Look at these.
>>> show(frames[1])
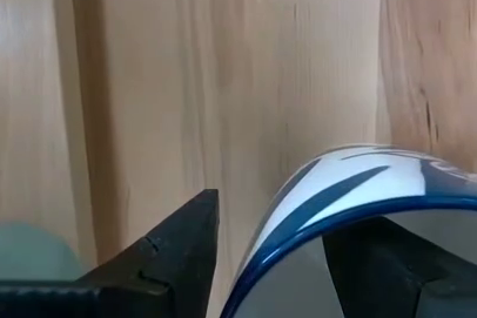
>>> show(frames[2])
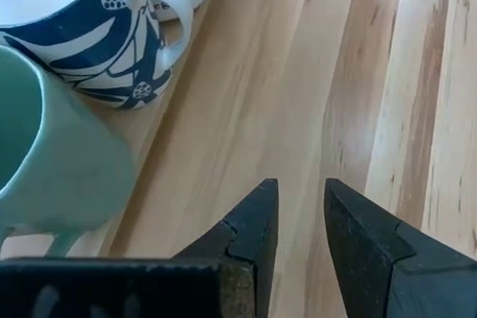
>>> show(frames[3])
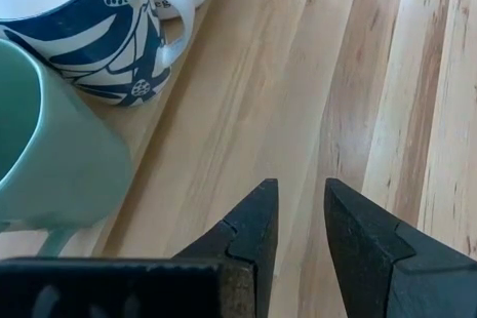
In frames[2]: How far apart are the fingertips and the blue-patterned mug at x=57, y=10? 5.4 in
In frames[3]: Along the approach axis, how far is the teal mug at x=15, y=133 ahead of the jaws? 3.7 in
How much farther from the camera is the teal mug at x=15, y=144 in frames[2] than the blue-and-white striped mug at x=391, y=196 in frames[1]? 5.2 in
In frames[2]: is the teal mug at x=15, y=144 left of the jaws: yes
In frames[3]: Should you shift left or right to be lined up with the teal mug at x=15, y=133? left
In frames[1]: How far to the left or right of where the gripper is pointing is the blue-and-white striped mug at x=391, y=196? right: 0.7 in
